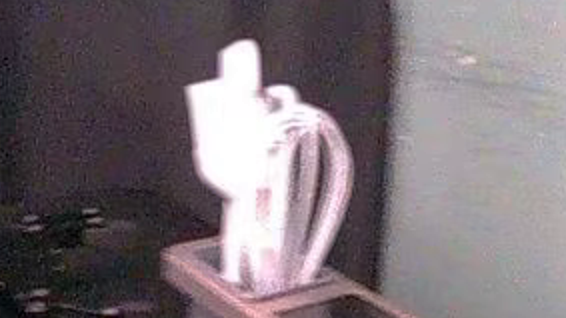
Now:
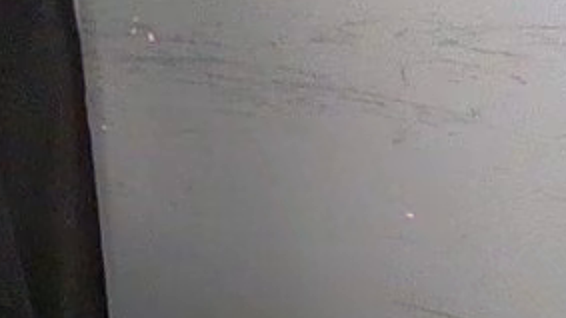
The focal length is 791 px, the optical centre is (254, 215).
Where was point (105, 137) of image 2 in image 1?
[403, 145]
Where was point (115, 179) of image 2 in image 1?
[406, 184]
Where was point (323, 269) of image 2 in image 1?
out of view
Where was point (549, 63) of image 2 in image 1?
out of view
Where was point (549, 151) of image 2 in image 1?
out of view
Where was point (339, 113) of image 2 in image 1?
out of view
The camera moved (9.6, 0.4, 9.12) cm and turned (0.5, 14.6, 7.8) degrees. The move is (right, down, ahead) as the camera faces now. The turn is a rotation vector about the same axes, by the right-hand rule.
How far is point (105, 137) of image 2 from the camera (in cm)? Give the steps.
Match in image 1: (403, 145)
Lens distortion: small
Corrected for the turn = (403, 145) rotated by (-0.5, -14.6, -7.8) degrees = (190, 147)
Shift in x = 190 - 105 = 85 px
Pixels from centre = 190 - 254 = -64 px
Depth = (focal length · move right - pixels from centre · move ahead) / shift = (791 · 9.6 - (-64) · 9.12) / 85 = (7593.6 - (-583.68)) / 85 = 8177.28 / 85 = 96.2 cm
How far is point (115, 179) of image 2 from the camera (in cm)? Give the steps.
Match in image 1: (406, 184)
Lens distortion: small
Corrected for the turn = (406, 184) rotated by (-0.5, -14.6, -7.8) degrees = (198, 185)
Shift in x = 198 - 115 = 83 px
Pixels from centre = 198 - 254 = -56 px
Depth = (focal length · move right - pixels from centre · move ahead) / shift = (791 · 9.6 - (-56) · 9.12) / 83 = (7593.6 - (-510.72)) / 83 = 8104.32 / 83 = 97.6 cm
